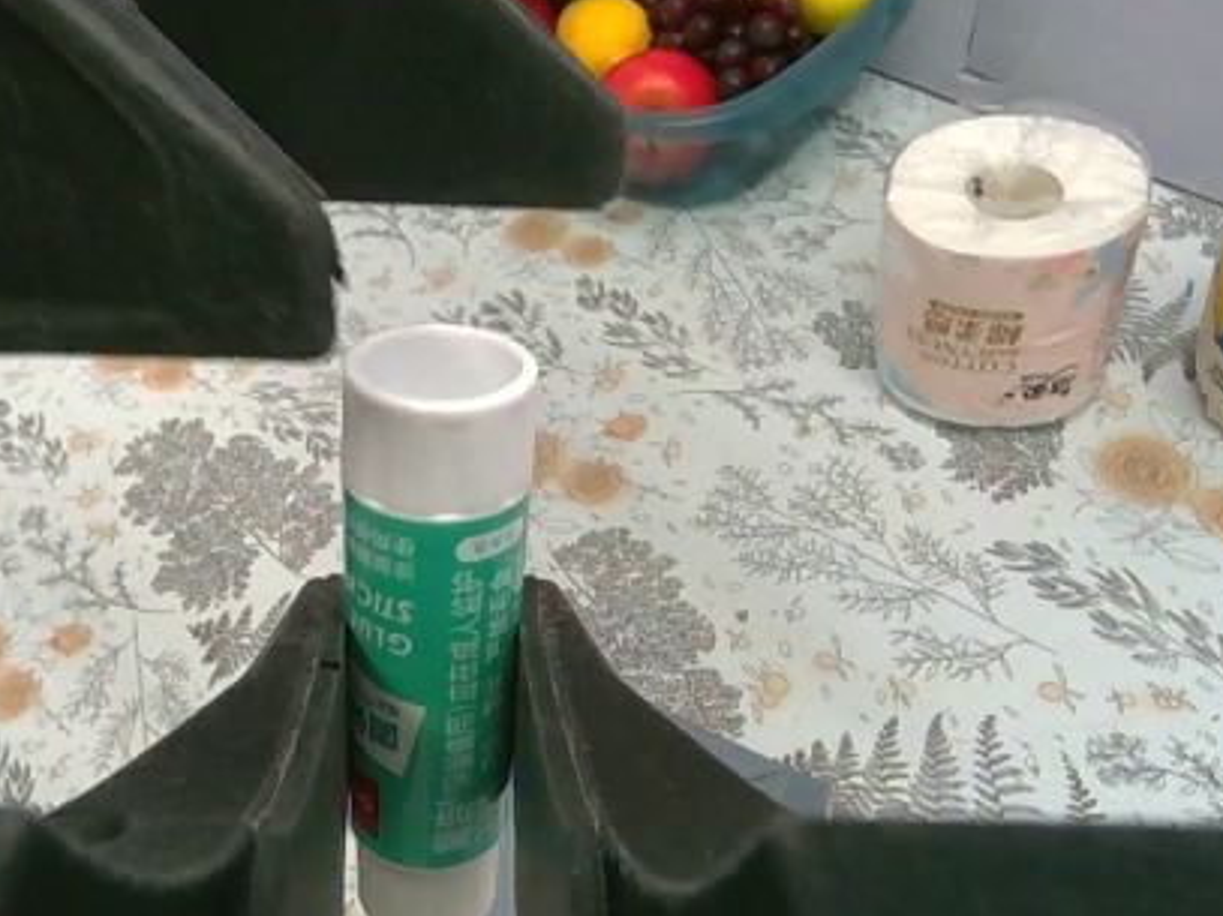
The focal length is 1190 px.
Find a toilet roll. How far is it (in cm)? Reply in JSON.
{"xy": [1014, 214], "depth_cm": 50.8}
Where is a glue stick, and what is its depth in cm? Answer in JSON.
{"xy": [440, 397], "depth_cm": 10.9}
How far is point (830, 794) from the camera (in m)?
0.468
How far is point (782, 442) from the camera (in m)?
0.586
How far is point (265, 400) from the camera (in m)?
0.683
